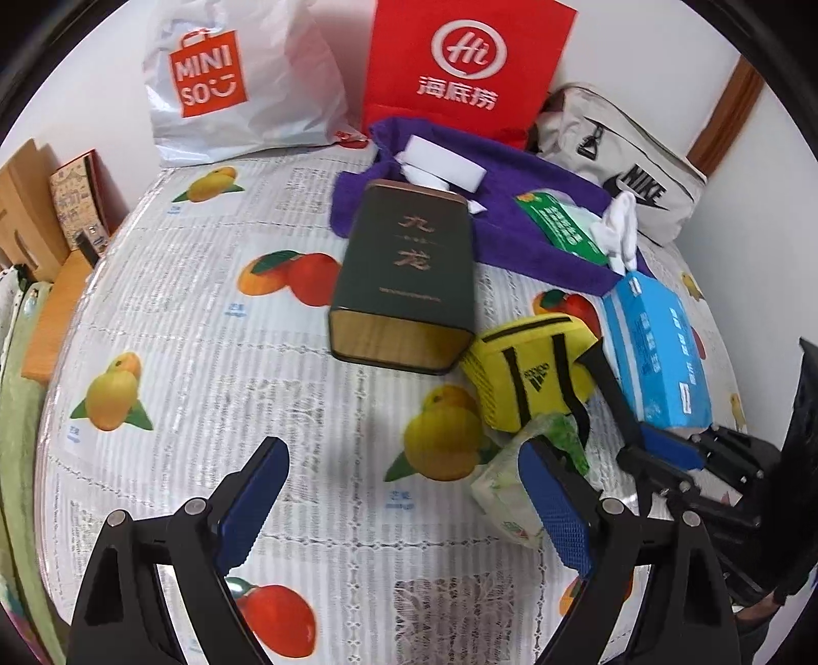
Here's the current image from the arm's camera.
Of the white sponge at (x=450, y=165) and the blue tissue pack at (x=655, y=348), the one in front from the camera's view is the blue tissue pack.
Of the dark green tin at (x=404, y=271) and the green wipes pack at (x=563, y=225), the more remote from the camera is the green wipes pack.
Taking depth into account, the white sponge at (x=450, y=165) and the purple towel at (x=537, y=246) are 120 mm apart.
The blue tissue pack at (x=655, y=348) and the fruit-print tablecloth at (x=205, y=307) are 363 mm apart.
The dark green tin at (x=404, y=271) is roughly 75 mm across.
